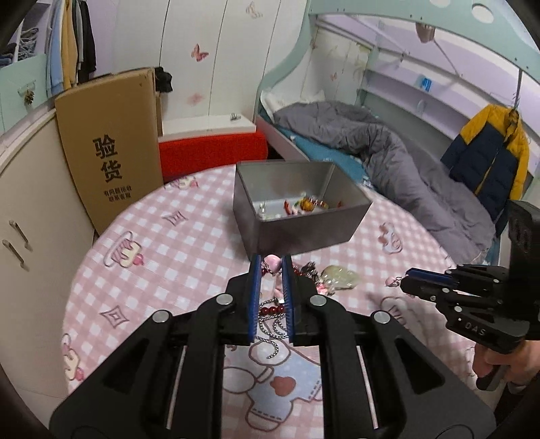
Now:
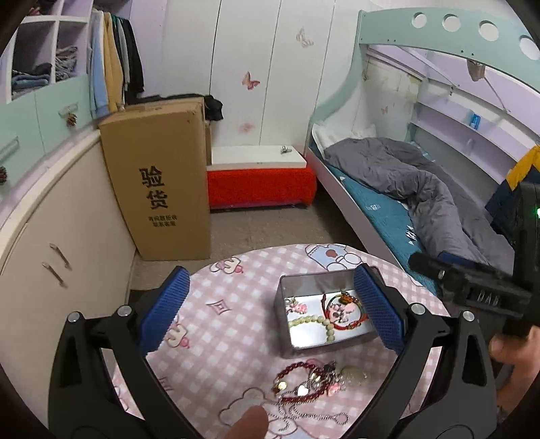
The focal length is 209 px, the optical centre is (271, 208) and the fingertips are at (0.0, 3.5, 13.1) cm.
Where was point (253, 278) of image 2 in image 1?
[209, 190]
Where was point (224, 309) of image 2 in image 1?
[180, 219]
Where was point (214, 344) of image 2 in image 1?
[171, 255]
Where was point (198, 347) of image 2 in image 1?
[154, 262]
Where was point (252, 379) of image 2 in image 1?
[219, 289]
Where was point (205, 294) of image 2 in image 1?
[159, 209]
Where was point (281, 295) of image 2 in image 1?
[240, 183]
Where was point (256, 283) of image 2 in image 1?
[213, 193]
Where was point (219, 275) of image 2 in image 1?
[174, 191]
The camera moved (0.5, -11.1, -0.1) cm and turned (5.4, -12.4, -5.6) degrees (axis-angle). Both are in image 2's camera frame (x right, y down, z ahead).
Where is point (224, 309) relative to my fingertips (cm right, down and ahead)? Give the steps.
In image 1: (180, 219)
Lens distortion: too large to triangulate
Depth by eye: about 26.0 cm
Right of the camera: about -6.6 cm
Down from the camera: about 14.0 cm
From the fingertips = (right, down, depth) - fingertips = (-6.6, 14.0, 26.0) - (0.0, 3.5, 13.1) = (-6.6, 10.5, 12.9) cm
Is that point where the fingertips would close? no
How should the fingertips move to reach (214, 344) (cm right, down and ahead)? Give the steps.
In image 1: (171, 255)
Lens distortion: too large to triangulate
Depth by eye: about 21.8 cm
Right of the camera: about -7.3 cm
Down from the camera: about 17.3 cm
From the fingertips = (right, down, depth) - fingertips = (-7.3, 17.3, 21.8) - (0.0, 3.5, 13.1) = (-7.3, 13.8, 8.7) cm
Is that point where the fingertips would close? no
